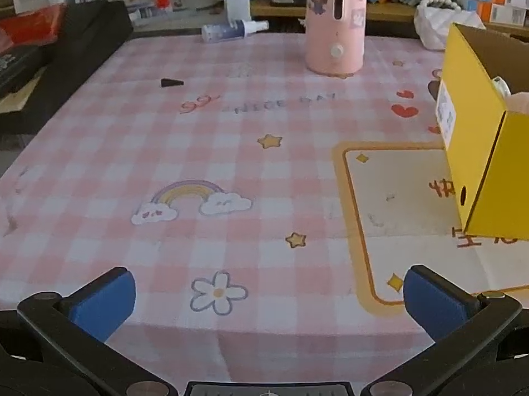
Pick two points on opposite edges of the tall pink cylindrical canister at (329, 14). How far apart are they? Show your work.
Real span ≈ 8.0 cm
Endpoints: (306, 14), (365, 16)
Span in the image = sqrt((365 - 306)^2 + (16 - 14)^2) = 59 px
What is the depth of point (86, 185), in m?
0.380
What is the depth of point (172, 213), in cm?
35.0
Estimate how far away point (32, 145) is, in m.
0.445
